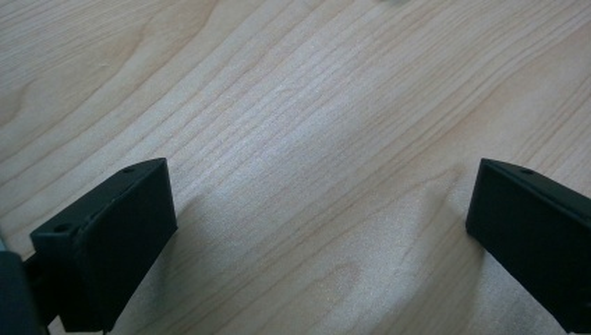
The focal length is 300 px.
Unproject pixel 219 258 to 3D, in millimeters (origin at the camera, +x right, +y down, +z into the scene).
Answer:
(-23, 27, 91)

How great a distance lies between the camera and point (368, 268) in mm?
90

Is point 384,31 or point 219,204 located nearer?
point 219,204

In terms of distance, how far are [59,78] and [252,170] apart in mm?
89

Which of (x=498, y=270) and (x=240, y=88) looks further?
(x=240, y=88)

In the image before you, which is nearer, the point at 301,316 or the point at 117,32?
the point at 301,316

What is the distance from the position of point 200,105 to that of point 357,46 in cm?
6.8

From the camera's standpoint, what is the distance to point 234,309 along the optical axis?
0.09 m

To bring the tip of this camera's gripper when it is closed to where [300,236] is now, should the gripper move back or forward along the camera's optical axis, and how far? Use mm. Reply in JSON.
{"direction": "back", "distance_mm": 18}

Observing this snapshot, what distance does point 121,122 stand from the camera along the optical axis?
0.363ft

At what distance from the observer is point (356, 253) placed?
0.09 m

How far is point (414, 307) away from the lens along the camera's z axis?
8.5cm

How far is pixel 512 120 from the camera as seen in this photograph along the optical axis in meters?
0.11

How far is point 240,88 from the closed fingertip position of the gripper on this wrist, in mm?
45

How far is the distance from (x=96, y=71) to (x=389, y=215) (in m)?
0.12

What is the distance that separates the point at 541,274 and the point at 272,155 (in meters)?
0.08

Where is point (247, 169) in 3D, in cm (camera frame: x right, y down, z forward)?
(-1.6, 0.1, 10.3)

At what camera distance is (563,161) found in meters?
0.10

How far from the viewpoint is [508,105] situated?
11.3cm

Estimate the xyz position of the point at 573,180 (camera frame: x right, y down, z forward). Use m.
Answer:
(0.093, 0.004, 0.101)

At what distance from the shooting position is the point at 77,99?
0.376 ft

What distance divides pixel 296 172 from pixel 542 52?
11.5cm

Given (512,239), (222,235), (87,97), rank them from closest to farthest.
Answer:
1. (512,239)
2. (222,235)
3. (87,97)

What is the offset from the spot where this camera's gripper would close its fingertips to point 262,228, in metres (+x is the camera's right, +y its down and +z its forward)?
(-0.020, 0.017, -0.017)

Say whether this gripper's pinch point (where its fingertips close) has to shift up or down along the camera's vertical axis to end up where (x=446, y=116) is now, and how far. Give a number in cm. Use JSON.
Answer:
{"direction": "up", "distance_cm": 2.1}

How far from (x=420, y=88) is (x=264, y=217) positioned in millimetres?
77

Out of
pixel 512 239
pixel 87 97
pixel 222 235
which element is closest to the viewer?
pixel 512 239
